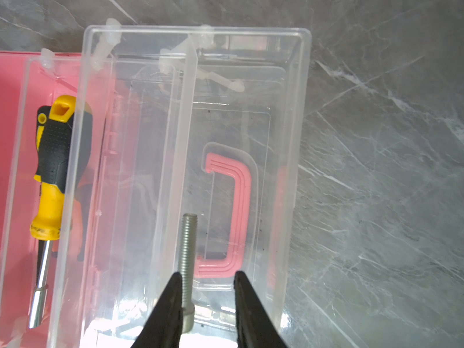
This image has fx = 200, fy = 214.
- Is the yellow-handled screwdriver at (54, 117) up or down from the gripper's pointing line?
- up
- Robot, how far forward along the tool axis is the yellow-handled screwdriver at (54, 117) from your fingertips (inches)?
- approximately 3.5 in
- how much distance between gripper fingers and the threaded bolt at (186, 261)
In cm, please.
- approximately 1.8 cm
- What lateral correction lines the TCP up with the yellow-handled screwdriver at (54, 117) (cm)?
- left: 11.2 cm
